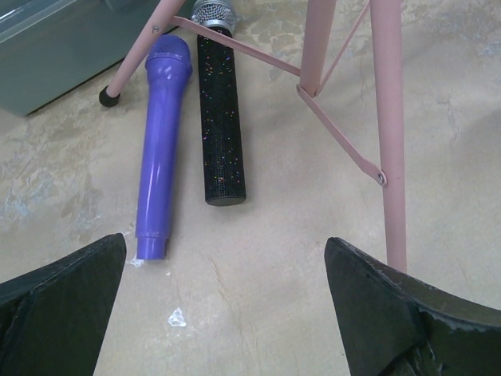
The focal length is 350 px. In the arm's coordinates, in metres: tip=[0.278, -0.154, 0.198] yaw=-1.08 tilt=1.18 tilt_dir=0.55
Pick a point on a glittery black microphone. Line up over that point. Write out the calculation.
Glittery black microphone: at (220, 120)
Going straight down, the gripper lands at: (255, 278)
Offset right in the picture ≈ -0.031 m
Offset up in the picture ≈ 0.144 m
Picture right, in the arm's axes = (cos(yaw), sin(yaw)) = (cos(-1.08), sin(-1.08)) = (0.471, -0.882)
Picture up, in the arm's axes = (-sin(yaw), cos(yaw)) = (0.882, 0.471)
Move = offset right × picture right + offset up × picture up = -0.031 × (0.471, -0.882) + 0.144 × (0.882, 0.471) = (0.112, 0.095) m
New position = tip + move = (0.278, -0.154) + (0.112, 0.095) = (0.390, -0.059) m
Length of the move = √(0.112² + 0.095²) = 0.147 m
Lined up before moving (within 0.02 m)? 0.147 ≥ 0.02, so no
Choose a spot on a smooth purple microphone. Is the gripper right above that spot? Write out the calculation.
Smooth purple microphone: at (158, 144)
Going straight down, the gripper lands at: (255, 278)
Offset right in the picture ≈ -0.092 m
Offset up in the picture ≈ 0.123 m
Picture right, in the arm's axes = (cos(yaw), sin(yaw)) = (cos(-1.08), sin(-1.08)) = (0.471, -0.882)
Picture up, in the arm's axes = (-sin(yaw), cos(yaw)) = (0.882, 0.471)
Move = offset right × picture right + offset up × picture up = -0.092 × (0.471, -0.882) + 0.123 × (0.882, 0.471) = (0.065, 0.139) m
New position = tip + move = (0.278, -0.154) + (0.065, 0.139) = (0.343, -0.015) m
Length of the move = √(0.065² + 0.139²) = 0.153 m
Lined up (within 0.02 m)? 0.153 ≥ 0.02, so no
